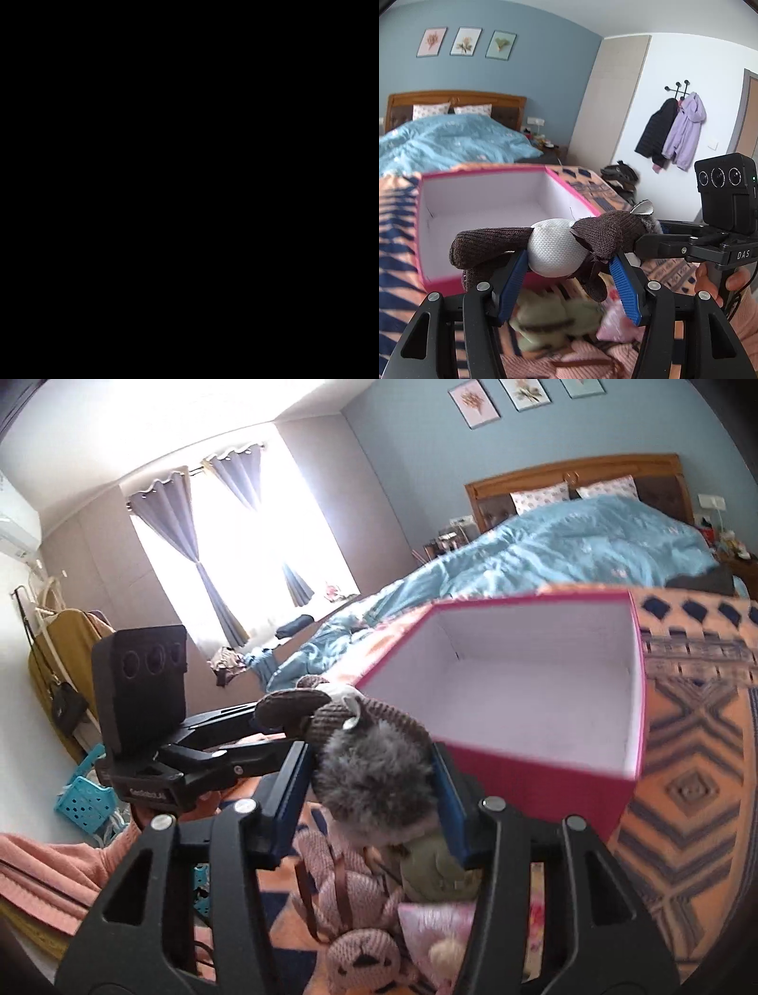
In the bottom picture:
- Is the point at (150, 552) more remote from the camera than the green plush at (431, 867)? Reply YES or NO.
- YES.
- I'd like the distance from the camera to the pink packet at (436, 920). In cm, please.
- ~13 centimetres.
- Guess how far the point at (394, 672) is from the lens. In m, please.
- ~0.38 metres.
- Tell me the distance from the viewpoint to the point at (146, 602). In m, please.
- ~1.56 metres.
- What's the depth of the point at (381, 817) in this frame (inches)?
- ~4 inches.
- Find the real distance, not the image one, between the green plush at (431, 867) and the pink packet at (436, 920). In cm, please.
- ~4 centimetres.
